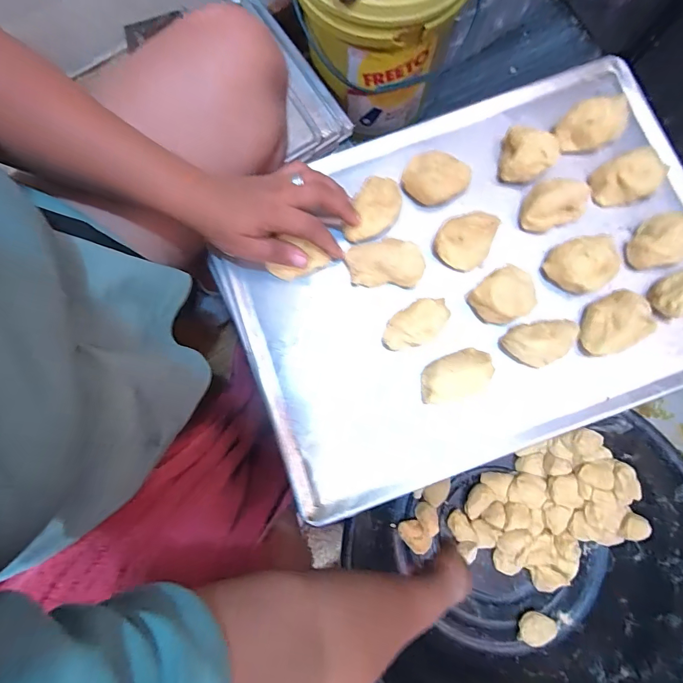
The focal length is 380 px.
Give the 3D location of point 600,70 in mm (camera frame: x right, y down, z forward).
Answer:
(261, -274, 385)

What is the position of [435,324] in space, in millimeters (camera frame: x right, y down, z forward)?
(83, -15, 336)

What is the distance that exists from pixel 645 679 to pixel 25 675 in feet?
2.743

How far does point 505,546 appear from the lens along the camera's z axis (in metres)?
0.683

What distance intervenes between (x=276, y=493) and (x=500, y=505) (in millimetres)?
441

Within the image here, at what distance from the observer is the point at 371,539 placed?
64.0 cm

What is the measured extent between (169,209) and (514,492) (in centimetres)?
70.3

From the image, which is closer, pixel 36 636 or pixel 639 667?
pixel 36 636

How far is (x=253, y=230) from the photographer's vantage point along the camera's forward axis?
32.5cm

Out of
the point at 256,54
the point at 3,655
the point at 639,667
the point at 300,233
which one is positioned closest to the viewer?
the point at 3,655

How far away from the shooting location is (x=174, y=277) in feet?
1.271

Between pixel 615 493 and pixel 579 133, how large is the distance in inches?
22.90

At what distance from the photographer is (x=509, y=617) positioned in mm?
687

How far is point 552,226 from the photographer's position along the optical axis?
37.0cm

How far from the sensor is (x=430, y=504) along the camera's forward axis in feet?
2.297

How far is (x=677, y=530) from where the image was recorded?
60.7 cm

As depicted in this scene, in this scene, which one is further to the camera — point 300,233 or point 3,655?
point 300,233

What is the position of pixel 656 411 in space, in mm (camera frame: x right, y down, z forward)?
(619, 138, 750)

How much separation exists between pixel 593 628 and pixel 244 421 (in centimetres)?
71.2

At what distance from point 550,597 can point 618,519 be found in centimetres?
19.2

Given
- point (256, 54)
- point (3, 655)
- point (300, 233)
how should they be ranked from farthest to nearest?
point (256, 54) > point (300, 233) > point (3, 655)

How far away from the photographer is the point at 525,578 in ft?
2.325

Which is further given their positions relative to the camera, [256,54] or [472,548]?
[472,548]
